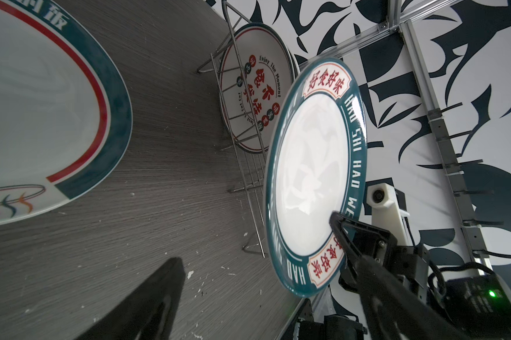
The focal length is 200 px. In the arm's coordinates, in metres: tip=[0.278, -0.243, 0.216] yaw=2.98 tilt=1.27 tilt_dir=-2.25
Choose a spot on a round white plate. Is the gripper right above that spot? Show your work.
Round white plate: at (58, 119)
Spot straight below the gripper: (85, 275)
Error right in the image ≈ -0.071 m
Error up in the image ≈ 0.125 m
Image right, in the arm's axes = (cos(yaw), sin(yaw)) = (cos(2.98), sin(2.98)) = (-0.987, 0.161)
Image up, in the arm's axes = (-sin(yaw), cos(yaw)) = (-0.161, -0.987)
Move = error right × image right + error up × image up = -0.071 × (-0.987, 0.161) + 0.125 × (-0.161, -0.987) = (0.050, -0.135) m
New position = tip + move = (0.278, -0.243) + (0.050, -0.135) = (0.328, -0.378) m
Length of the move = √(0.050² + (-0.135)²) = 0.144 m
Lined up (within 0.02 m)? 0.144 ≥ 0.02, so no
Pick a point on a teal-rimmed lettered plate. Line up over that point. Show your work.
Teal-rimmed lettered plate: at (318, 153)
Spot straight below the gripper: (85, 275)
Error right in the image ≈ 0.084 m
Error up in the image ≈ 0.101 m
Image right, in the arm's axes = (cos(yaw), sin(yaw)) = (cos(2.98), sin(2.98)) = (-0.987, 0.161)
Image up, in the arm's axes = (-sin(yaw), cos(yaw)) = (-0.161, -0.987)
Move = error right × image right + error up × image up = 0.084 × (-0.987, 0.161) + 0.101 × (-0.161, -0.987) = (-0.099, -0.086) m
New position = tip + move = (0.278, -0.243) + (-0.099, -0.086) = (0.179, -0.329) m
Length of the move = √((-0.099)² + (-0.086)²) = 0.131 m
Already lined up (within 0.02 m)? 0.131 ≥ 0.02, so no
